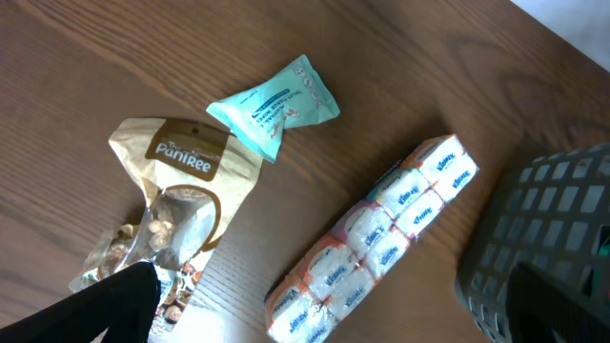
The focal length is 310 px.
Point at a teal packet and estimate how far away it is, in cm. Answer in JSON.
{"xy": [291, 103], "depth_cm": 32.6}
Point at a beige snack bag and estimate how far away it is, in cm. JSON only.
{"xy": [192, 166], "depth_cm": 31.1}
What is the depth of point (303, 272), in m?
0.307
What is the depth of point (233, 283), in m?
0.352
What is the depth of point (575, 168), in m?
0.306
